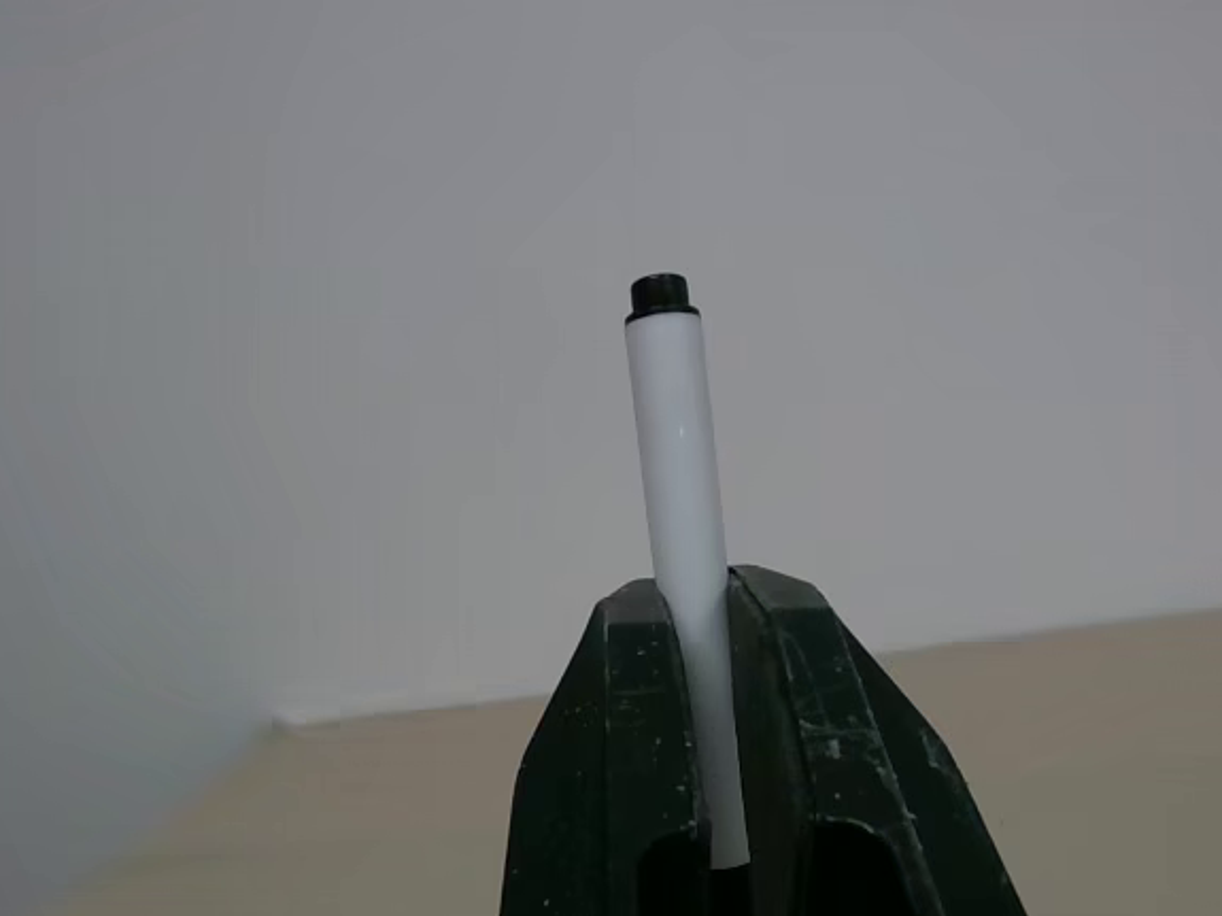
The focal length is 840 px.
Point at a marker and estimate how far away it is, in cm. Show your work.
Position in the image: (666, 347)
Edge pixels: (657, 274), (723, 868)
Size in the image = sqrt((723 - 657)^2 + (868 - 274)^2) = 598 px
Physical size: about 6.4 cm
Distance = focal length * physical size / size in the image = 840 * 6.4 / 598 = 9.0 cm
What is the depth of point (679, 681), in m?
0.071
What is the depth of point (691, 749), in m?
0.065
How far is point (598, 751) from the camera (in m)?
0.065
